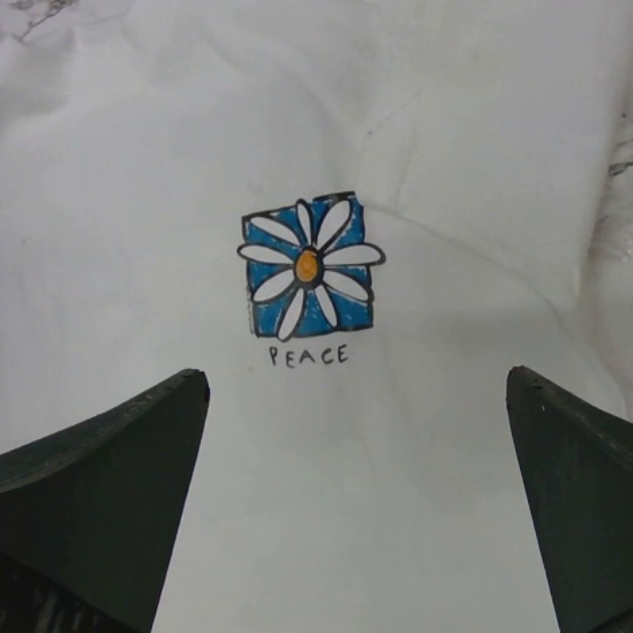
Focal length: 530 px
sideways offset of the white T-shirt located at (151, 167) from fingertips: 12.3 cm to the left
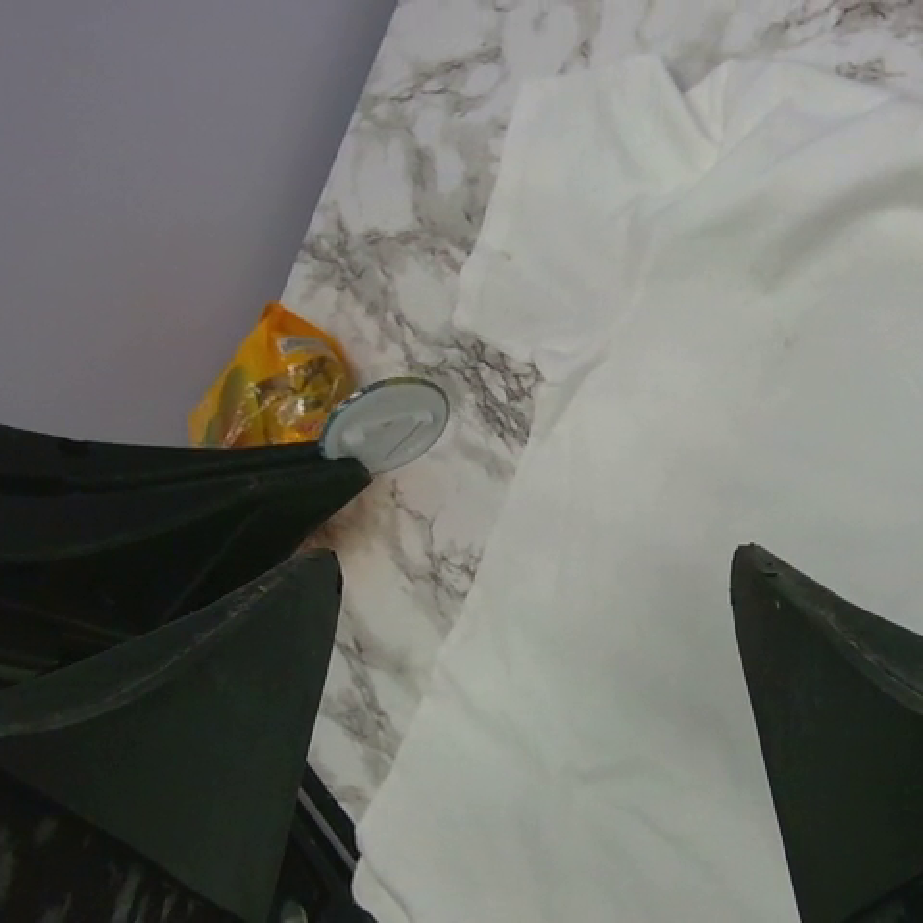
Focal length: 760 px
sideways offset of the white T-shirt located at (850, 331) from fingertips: 14.6 cm to the right
